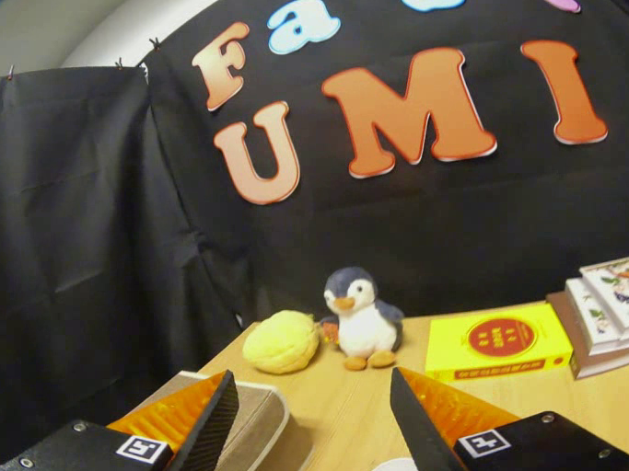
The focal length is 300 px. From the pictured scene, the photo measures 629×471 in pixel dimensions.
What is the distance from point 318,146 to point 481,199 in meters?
0.462

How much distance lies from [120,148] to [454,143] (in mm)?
1207

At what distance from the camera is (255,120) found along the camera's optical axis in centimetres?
89.6

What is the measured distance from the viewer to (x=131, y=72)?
1.088m

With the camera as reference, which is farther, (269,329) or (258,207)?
(258,207)

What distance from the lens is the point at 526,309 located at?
1.593 feet

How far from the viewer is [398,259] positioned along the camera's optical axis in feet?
2.614

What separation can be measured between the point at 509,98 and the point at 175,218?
122.0 cm

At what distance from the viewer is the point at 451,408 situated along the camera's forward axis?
0.302 ft

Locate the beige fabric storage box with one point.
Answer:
(250, 451)

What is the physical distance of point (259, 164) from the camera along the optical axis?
0.944 meters

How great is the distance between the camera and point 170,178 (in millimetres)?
1163

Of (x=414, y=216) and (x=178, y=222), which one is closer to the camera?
(x=414, y=216)

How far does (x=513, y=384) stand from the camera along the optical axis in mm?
346

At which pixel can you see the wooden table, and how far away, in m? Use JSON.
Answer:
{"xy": [347, 423], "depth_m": 0.383}

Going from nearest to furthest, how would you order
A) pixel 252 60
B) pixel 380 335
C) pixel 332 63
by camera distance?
pixel 380 335
pixel 332 63
pixel 252 60

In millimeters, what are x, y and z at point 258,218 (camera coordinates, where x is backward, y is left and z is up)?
(-1025, 193, 68)

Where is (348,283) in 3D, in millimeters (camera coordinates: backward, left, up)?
(-566, -65, -105)

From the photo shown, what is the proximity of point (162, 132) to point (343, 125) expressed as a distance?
0.879 m
